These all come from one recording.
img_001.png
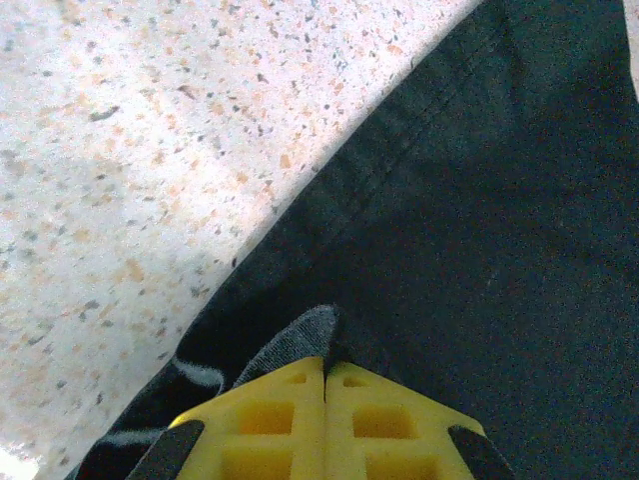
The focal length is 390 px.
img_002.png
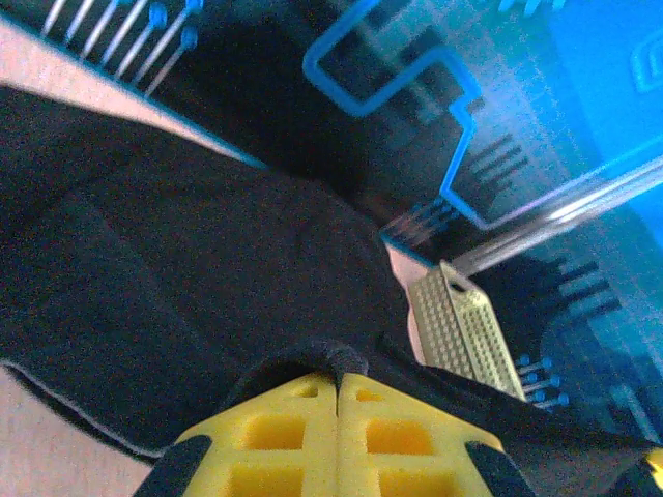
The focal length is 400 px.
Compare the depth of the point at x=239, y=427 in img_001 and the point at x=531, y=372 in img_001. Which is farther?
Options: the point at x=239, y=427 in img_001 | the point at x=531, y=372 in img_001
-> the point at x=531, y=372 in img_001
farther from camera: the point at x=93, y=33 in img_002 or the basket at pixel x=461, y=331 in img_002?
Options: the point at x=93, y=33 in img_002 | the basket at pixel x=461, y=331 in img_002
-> the basket at pixel x=461, y=331 in img_002
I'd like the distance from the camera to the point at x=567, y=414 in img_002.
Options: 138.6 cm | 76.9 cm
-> 76.9 cm
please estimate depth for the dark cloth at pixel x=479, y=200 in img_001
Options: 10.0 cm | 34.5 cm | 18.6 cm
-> 18.6 cm
